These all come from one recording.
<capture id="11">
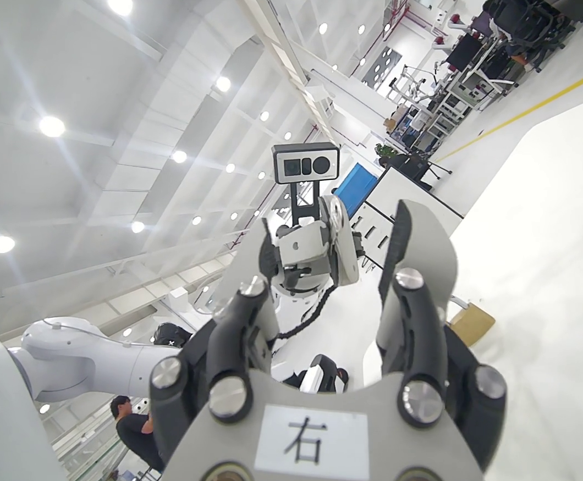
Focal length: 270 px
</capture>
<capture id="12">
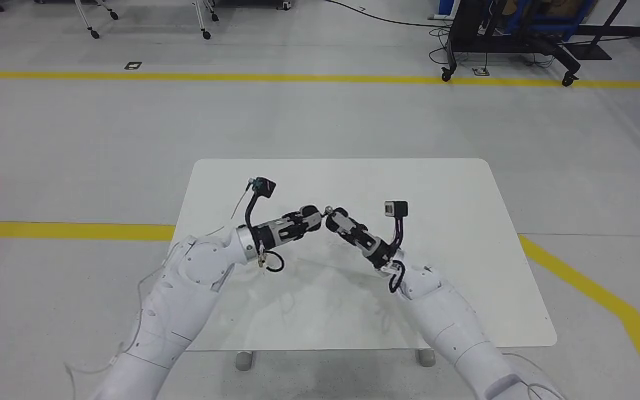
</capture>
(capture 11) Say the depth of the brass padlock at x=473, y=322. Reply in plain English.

About 0.28 m.

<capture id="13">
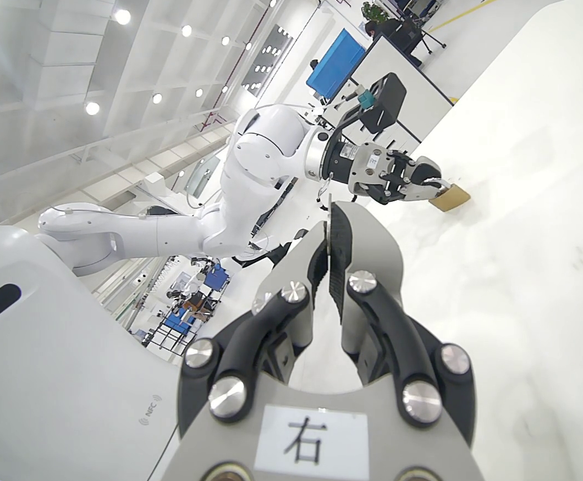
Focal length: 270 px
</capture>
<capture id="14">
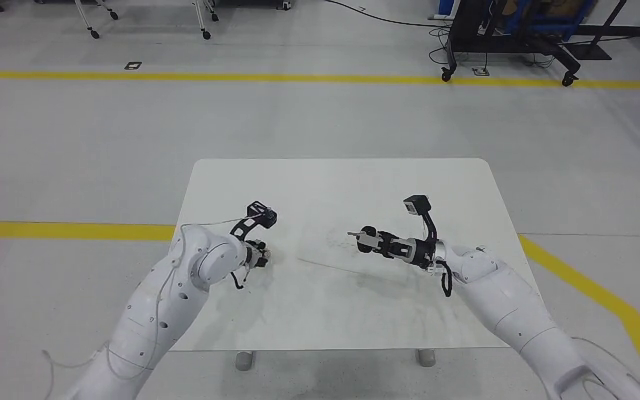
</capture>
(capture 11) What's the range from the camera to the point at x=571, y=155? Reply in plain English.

I'd say 0.29 m.

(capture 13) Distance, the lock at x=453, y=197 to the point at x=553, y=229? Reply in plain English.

Roughly 0.14 m in a straight line.

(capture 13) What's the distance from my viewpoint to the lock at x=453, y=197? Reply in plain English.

Roughly 0.33 m from the viewpoint.

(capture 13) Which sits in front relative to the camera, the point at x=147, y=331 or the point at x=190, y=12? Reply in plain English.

Should be the point at x=190, y=12.

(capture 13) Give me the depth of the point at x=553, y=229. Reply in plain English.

Maybe 0.21 m.

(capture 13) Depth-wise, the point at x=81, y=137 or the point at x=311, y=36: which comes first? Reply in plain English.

The point at x=81, y=137, it seems.

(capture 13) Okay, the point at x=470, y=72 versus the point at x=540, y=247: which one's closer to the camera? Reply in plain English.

That would be the point at x=540, y=247.

